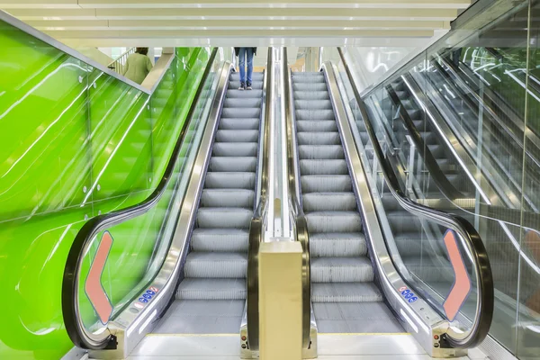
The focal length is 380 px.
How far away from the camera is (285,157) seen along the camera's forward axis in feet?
16.6

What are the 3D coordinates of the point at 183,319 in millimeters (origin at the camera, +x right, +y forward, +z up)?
(-783, 3387, -1263)

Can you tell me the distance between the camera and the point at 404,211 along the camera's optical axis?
165 inches

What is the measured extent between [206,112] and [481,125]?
177 inches

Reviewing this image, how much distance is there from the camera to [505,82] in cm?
276

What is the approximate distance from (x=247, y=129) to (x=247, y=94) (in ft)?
4.78

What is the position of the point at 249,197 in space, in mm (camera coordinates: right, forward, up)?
(-277, 5129, -240)

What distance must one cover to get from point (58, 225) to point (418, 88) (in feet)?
12.8

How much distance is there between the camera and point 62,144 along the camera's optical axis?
2.55m

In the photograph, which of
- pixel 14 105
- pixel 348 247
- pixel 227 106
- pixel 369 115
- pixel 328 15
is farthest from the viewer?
pixel 227 106

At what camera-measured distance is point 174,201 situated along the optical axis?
4.60 m

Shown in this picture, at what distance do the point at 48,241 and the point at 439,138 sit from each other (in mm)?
3542

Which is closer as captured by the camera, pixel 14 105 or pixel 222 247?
pixel 14 105

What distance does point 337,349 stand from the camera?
277 cm

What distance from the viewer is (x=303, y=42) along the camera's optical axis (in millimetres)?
4312

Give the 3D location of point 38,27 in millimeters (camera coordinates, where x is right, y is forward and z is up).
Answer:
(-2372, 3842, 1561)

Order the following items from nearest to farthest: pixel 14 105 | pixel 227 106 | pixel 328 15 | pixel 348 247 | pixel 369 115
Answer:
pixel 14 105 → pixel 328 15 → pixel 348 247 → pixel 369 115 → pixel 227 106

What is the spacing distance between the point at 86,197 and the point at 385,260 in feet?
9.64

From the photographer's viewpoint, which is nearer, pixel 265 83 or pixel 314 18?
pixel 314 18

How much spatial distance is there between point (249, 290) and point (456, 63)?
2.85 m

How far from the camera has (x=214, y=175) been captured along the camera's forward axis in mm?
5465

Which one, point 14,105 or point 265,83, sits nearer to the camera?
point 14,105

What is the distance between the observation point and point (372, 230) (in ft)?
14.4
